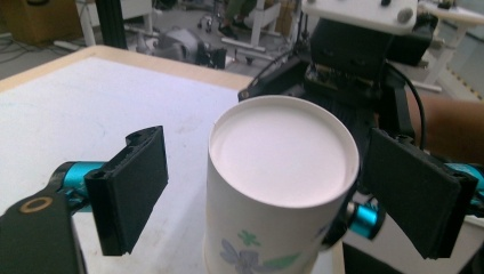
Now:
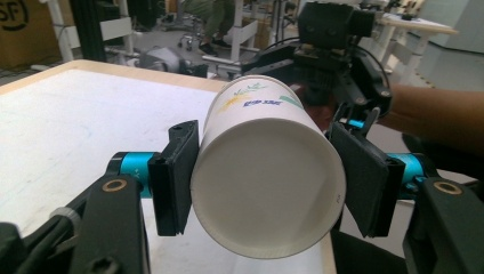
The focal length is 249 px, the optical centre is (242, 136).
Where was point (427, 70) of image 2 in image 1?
[459, 64]
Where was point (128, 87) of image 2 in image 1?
[145, 80]
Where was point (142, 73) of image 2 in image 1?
[159, 64]
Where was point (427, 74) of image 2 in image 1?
[458, 68]
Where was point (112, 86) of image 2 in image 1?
[129, 78]
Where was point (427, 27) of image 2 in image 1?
[466, 19]
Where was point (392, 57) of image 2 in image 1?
hidden
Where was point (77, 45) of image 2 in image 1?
[97, 23]
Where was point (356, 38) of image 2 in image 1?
[397, 61]
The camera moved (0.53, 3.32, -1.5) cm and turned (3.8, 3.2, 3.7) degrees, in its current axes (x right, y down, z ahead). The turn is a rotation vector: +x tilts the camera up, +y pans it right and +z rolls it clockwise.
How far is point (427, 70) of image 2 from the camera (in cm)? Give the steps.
In image 1: (459, 64)
Lens distortion: small
With the camera's turn undone = (459, 64) rotated by (-3.8, -3.2, -3.7) degrees = (428, 72)
Disparity in y = 72 - 70 = 2 px, too small to triangulate
Depth by eye ≈ 331.9 cm
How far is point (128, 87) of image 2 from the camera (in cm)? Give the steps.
In image 1: (145, 80)
Lens distortion: small
With the camera's turn undone = (145, 80) rotated by (-3.8, -3.2, -3.7) degrees = (127, 103)
Disparity in y = 103 - 87 = 16 px
Pixels from centre = 103 - 136 = -33 px
Depth = (focal length · move down - pixels from centre · move ahead) / disparity = (249 · 3.32 - (-33) · (-1.5)) / 16 = (826.68 - 49.5) / 16 = 777.18 / 16 = 48.6 cm
